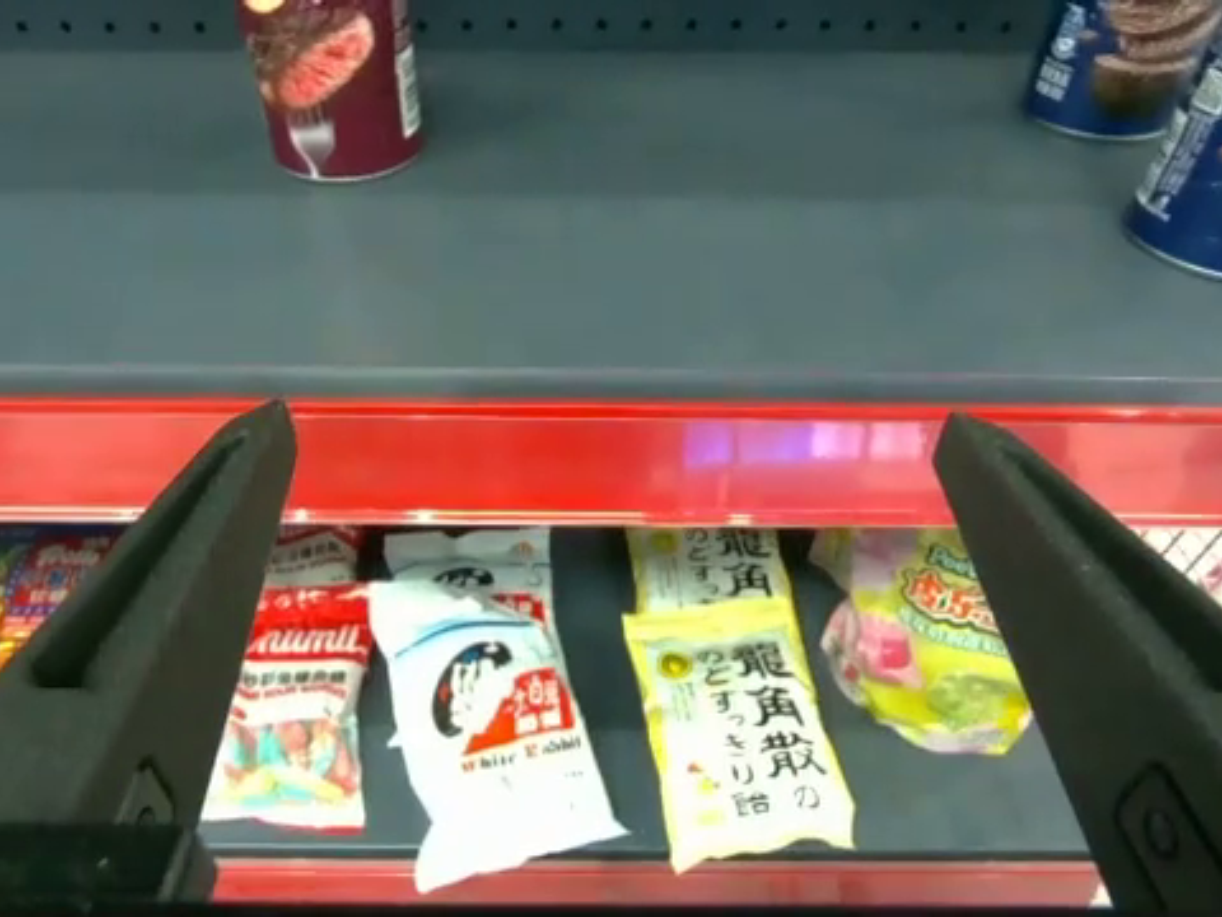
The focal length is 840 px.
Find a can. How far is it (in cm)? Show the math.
Position in the image: (332, 47)
Edge pixels: (260, 94), (417, 79)
Size in the image = sqrt((417 - 260)**2 + (94 - 79)**2) = 158 px
Real size ~ 6.1 cm
Distance = focal length * real size / size in the image = 840 * 6.1 / 158 = 32.4 cm
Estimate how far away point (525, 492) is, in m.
0.250
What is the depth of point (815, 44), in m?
0.442
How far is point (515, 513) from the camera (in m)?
0.255
